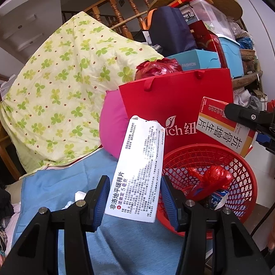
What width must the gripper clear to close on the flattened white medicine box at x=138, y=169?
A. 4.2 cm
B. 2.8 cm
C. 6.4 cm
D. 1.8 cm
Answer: A. 4.2 cm
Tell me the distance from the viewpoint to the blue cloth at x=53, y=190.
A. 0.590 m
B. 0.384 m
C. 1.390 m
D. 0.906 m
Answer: A. 0.590 m
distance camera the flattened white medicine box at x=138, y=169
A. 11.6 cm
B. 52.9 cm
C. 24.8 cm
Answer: A. 11.6 cm
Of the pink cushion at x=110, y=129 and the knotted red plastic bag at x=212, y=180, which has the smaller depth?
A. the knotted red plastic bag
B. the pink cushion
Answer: A. the knotted red plastic bag
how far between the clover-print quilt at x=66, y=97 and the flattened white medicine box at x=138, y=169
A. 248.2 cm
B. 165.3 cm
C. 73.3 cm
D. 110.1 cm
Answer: D. 110.1 cm
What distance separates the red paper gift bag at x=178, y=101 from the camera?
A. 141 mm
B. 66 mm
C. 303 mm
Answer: C. 303 mm
